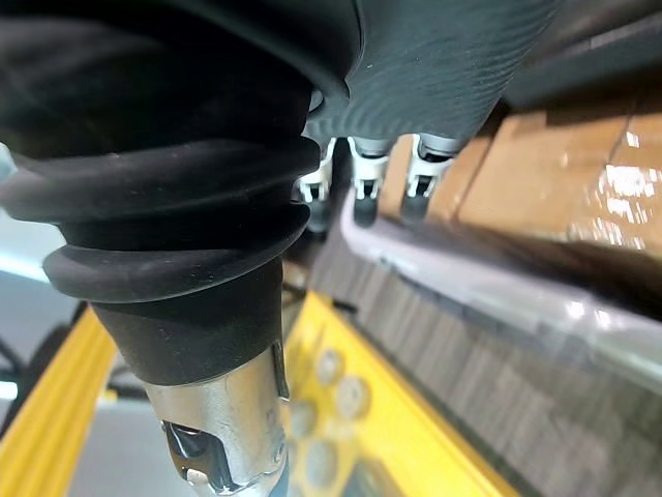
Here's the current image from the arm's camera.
Could you check which is nearer to the camera, the spot at pixel column 373, row 80 or the spot at pixel column 477, row 342? Tell me briefly.
That would be the spot at pixel column 373, row 80.
What's the spatial distance between the spot at pixel column 601, row 433 and the spot at pixel column 449, row 481 (cm)? Roughly is fine. Tell me briefly.
The distance is about 26 cm.
What depth would a depth sensor at the camera report for the spot at pixel column 601, row 433 (cm)? Roughly is fine. Tell me briefly.
The spot at pixel column 601, row 433 sits about 48 cm away.
